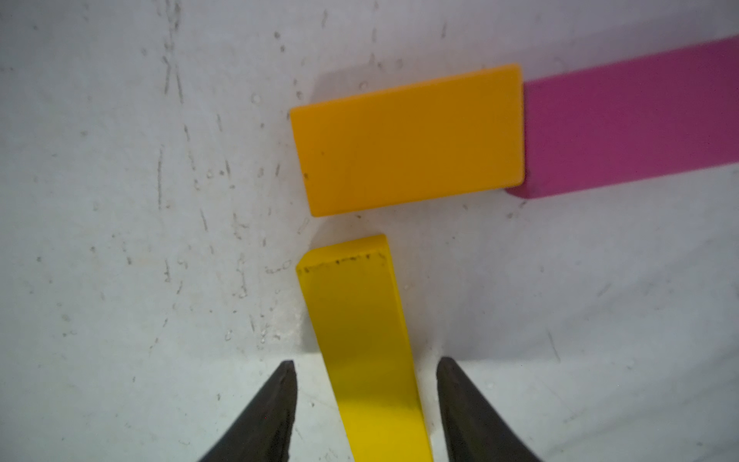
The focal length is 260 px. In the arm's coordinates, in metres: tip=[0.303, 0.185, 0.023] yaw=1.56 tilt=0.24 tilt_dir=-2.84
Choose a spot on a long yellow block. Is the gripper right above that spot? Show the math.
Long yellow block: at (359, 340)
Where the gripper would land: (366, 374)
Gap right in the image: about -0.002 m
Gap up in the image: about 0.017 m
Image right, in the arm's axes = (cos(yaw), sin(yaw)) = (cos(1.56), sin(1.56)) = (0.011, 1.000)
Image up, in the arm's axes = (-sin(yaw), cos(yaw)) = (-1.000, 0.011)
Move = gap right * image right + gap up * image up = -0.002 * (0.011, 1.000) + 0.017 * (-1.000, 0.011) = (-0.017, -0.002) m
Goal = tip + move = (0.303, 0.185) + (-0.017, -0.002) = (0.286, 0.183) m
Distance to move = sqrt((-0.017)^2 + (-0.002)^2) = 0.017 m
Lined up (within 0.02 m)? 0.017 < 0.02, so yes
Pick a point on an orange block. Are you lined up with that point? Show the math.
Orange block: at (407, 139)
Where the gripper would land: (366, 374)
Gap right in the image: about 0.011 m
Gap up in the image: about 0.077 m
Image right, in the arm's axes = (cos(yaw), sin(yaw)) = (cos(1.56), sin(1.56)) = (0.011, 1.000)
Image up, in the arm's axes = (-sin(yaw), cos(yaw)) = (-1.000, 0.011)
Move = gap right * image right + gap up * image up = 0.011 * (0.011, 1.000) + 0.077 * (-1.000, 0.011) = (-0.077, 0.012) m
Goal = tip + move = (0.303, 0.185) + (-0.077, 0.012) = (0.226, 0.197) m
Distance to move = sqrt((-0.077)^2 + 0.012^2) = 0.078 m
Lined up (within 0.02 m)? 0.078 >= 0.02, so no
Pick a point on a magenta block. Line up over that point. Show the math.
Magenta block: at (632, 115)
Where the gripper would land: (366, 374)
Gap right in the image: about 0.068 m
Gap up in the image: about 0.083 m
Image right, in the arm's axes = (cos(yaw), sin(yaw)) = (cos(1.56), sin(1.56)) = (0.011, 1.000)
Image up, in the arm's axes = (-sin(yaw), cos(yaw)) = (-1.000, 0.011)
Move = gap right * image right + gap up * image up = 0.068 * (0.011, 1.000) + 0.083 * (-1.000, 0.011) = (-0.082, 0.069) m
Goal = tip + move = (0.303, 0.185) + (-0.082, 0.069) = (0.221, 0.254) m
Distance to move = sqrt((-0.082)^2 + 0.069^2) = 0.107 m
Already lined up (within 0.02 m)? 0.107 >= 0.02, so no
